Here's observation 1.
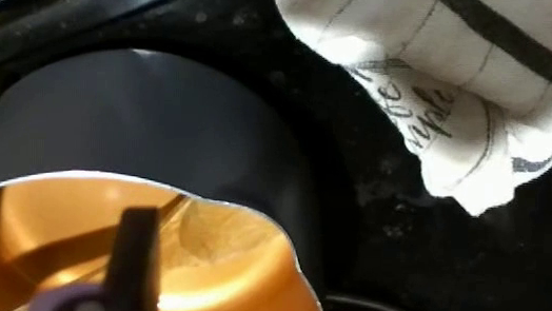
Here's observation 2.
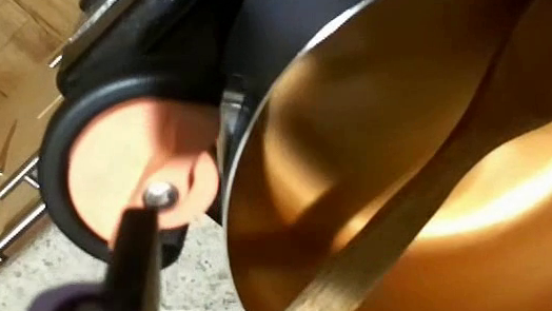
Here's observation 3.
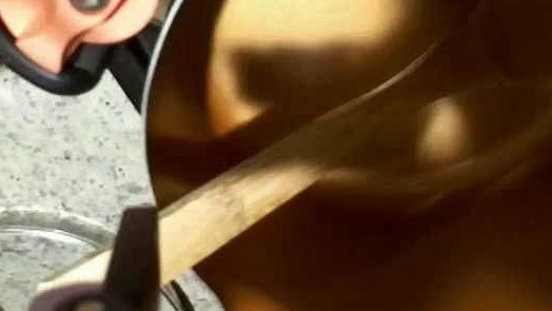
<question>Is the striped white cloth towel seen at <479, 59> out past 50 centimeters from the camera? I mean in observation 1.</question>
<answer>nope</answer>
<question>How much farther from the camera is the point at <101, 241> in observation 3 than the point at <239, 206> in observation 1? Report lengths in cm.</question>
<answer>18.4 centimeters</answer>
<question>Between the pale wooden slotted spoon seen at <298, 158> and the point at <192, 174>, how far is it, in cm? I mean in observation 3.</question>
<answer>5.3 centimeters</answer>
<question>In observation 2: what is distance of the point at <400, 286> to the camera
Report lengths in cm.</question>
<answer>43.9 centimeters</answer>
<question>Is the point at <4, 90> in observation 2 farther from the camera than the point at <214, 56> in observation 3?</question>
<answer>yep</answer>
